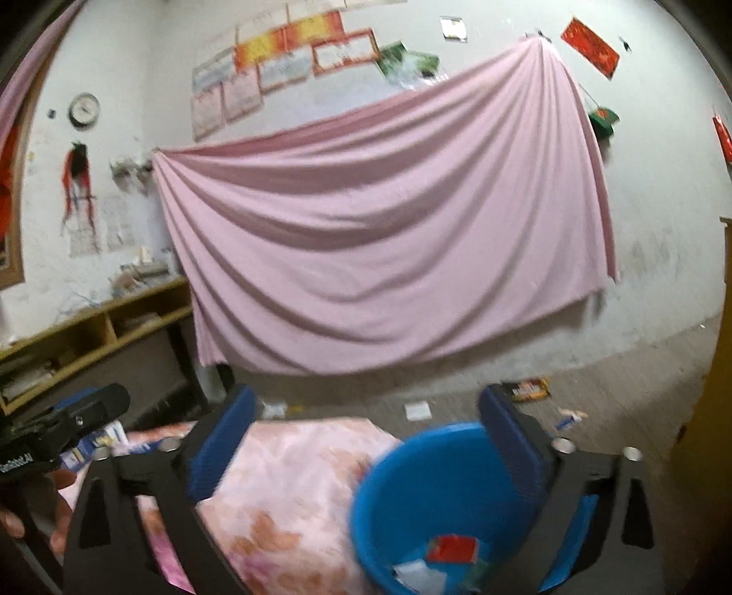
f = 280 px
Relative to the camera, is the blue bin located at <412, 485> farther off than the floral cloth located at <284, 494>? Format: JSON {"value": true}
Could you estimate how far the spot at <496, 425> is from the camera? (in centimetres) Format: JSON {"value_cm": 9.0}
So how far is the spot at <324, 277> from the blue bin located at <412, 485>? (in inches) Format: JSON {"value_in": 32.3}
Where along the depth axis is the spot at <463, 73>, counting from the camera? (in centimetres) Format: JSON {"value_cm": 74.9}
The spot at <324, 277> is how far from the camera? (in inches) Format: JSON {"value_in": 40.4}
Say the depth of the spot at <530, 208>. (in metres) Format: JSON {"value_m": 0.829}
